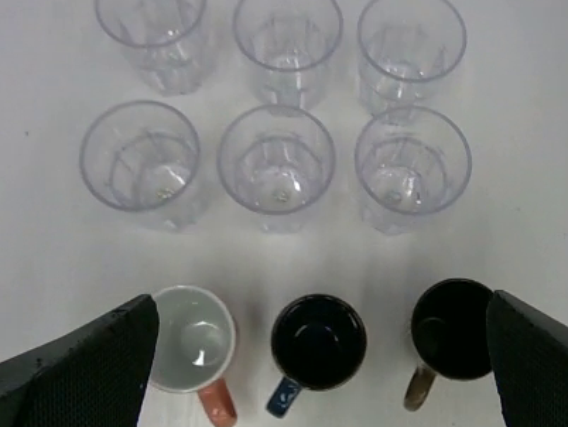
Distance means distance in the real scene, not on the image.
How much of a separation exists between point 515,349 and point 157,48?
14.67 inches

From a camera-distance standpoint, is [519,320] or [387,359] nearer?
[519,320]

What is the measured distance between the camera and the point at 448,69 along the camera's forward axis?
1.345 feet

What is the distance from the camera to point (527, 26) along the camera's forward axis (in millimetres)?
520

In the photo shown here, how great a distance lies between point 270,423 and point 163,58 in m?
0.294

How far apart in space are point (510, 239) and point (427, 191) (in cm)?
8.3

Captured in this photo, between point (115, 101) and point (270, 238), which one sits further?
point (115, 101)

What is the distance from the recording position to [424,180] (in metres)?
0.463

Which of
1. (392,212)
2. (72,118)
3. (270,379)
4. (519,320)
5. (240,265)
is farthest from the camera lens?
(72,118)

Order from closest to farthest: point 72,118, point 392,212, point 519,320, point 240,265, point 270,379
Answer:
point 519,320, point 392,212, point 270,379, point 240,265, point 72,118

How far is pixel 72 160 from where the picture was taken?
49.3 centimetres

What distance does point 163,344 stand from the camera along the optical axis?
409 millimetres

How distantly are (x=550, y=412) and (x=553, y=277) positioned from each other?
15.26 inches

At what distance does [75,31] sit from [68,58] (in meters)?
0.029

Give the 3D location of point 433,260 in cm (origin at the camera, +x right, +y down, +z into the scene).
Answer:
(12.5, 4.0, 45.5)

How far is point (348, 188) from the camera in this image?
1.564 feet

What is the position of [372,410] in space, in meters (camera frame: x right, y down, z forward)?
(0.069, 0.153, 0.421)

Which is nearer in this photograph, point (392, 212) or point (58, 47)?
point (392, 212)

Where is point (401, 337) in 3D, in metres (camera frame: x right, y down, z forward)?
(0.095, 0.100, 0.437)

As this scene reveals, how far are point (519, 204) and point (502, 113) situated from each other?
8.7 cm

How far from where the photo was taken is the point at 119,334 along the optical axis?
12.4 cm

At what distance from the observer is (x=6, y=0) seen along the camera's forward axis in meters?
0.543

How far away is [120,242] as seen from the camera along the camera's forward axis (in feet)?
1.537
